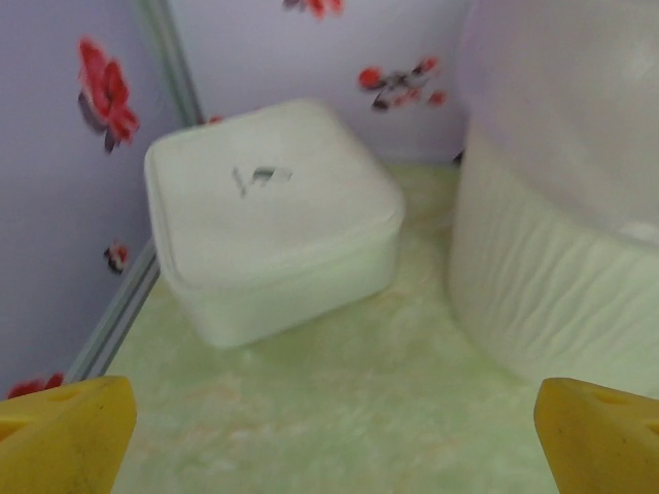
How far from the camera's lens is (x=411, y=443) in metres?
0.324

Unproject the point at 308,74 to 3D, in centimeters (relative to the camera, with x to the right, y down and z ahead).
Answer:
(-2.8, -22.8, 53.5)

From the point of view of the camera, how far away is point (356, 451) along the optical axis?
1.058 ft

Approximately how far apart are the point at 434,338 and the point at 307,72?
37.3 cm

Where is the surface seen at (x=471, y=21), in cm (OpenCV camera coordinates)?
(8.5, -13.5, 24.0)

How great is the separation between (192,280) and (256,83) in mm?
339

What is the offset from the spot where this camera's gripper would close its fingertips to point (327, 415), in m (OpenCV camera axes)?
(-0.002, 0.114, 0.248)

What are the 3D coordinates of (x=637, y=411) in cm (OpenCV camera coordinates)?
(5.5, 2.9, 7.1)

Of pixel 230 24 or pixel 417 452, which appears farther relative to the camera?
pixel 230 24

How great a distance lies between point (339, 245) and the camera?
35.1 cm

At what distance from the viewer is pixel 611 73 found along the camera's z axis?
15.5 cm

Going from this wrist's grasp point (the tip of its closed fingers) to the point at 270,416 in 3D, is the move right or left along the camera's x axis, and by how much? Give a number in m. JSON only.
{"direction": "left", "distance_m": 0.052}

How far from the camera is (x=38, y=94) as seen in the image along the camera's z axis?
1.205 feet

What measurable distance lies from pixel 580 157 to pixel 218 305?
0.274m

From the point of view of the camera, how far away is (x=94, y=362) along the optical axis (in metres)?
0.412

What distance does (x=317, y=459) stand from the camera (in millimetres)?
320

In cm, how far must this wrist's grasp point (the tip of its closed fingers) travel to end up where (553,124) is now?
16.3

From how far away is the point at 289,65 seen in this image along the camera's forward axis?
1.738 ft

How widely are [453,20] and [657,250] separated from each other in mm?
378

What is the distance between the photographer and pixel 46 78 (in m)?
0.374

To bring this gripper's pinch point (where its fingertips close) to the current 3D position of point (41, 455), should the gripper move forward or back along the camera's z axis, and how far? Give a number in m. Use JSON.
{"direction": "back", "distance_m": 0.028}

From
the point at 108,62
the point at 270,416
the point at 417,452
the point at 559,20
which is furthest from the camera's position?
the point at 108,62

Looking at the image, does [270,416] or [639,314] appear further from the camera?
[270,416]

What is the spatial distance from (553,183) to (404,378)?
0.221 m

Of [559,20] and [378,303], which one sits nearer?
[559,20]

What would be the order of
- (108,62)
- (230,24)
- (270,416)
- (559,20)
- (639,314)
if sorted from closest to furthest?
(559,20) < (639,314) < (270,416) < (108,62) < (230,24)

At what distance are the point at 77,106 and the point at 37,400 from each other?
42.8cm
